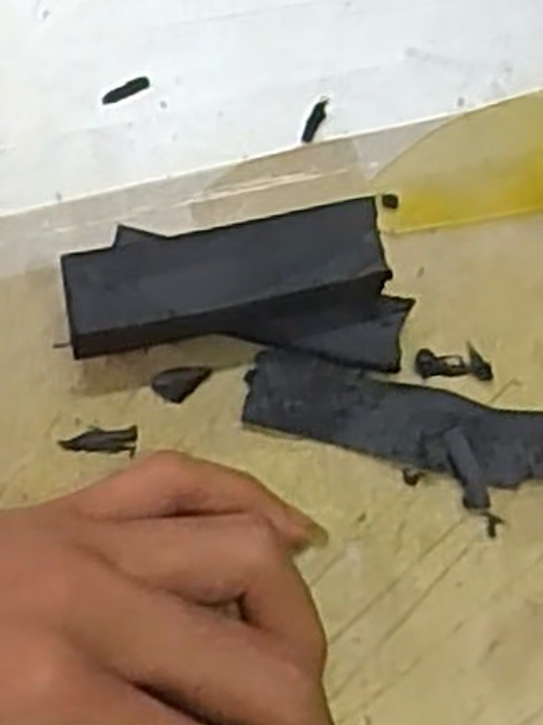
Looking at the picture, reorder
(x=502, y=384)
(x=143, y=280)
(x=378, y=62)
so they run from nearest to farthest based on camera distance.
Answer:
(x=143, y=280) → (x=502, y=384) → (x=378, y=62)

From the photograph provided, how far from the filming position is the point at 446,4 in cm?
35.8

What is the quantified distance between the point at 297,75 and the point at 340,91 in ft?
0.05

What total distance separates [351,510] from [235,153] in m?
0.11

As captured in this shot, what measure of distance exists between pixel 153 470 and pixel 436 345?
0.09m

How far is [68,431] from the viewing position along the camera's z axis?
0.967 feet

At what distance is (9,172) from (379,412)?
129 mm

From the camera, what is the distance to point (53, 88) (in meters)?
0.33

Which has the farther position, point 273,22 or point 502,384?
point 273,22

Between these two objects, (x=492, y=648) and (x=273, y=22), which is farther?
(x=273, y=22)

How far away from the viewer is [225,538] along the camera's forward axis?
0.25 meters

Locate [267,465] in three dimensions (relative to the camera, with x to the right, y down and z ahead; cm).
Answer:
(-0.1, 2.6, 29.5)

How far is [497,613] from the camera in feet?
0.94

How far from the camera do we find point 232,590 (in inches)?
9.87

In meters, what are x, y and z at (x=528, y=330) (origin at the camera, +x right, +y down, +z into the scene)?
(0.070, -0.010, 0.315)

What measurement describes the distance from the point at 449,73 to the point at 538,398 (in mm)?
108

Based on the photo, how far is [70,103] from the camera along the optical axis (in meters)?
0.33

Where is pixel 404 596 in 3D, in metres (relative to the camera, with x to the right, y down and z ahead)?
(0.032, 0.057, 0.288)

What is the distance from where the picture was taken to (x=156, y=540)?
25.1cm

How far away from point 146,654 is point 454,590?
0.308 ft

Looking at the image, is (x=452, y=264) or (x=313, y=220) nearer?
(x=313, y=220)

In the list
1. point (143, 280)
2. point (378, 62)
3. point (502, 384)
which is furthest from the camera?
point (378, 62)

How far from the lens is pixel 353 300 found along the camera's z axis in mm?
304
